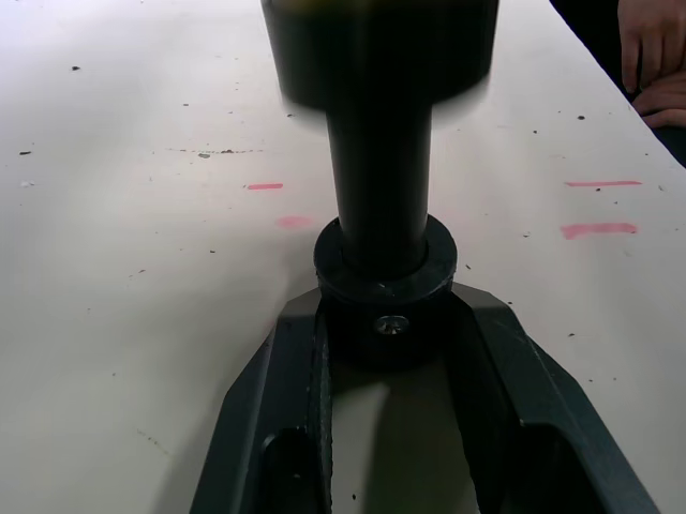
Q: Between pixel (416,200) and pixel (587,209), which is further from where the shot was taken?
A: Looks like pixel (587,209).
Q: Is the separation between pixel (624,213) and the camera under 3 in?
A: No
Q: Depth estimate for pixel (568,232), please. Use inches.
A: 4.8 in.
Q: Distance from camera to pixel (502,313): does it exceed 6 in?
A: No
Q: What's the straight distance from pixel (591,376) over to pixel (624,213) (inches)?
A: It comes to 2.4 in.
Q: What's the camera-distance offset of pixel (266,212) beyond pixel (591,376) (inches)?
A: by 1.5 in
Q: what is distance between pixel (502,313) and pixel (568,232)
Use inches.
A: Around 2.5 in, point to point.
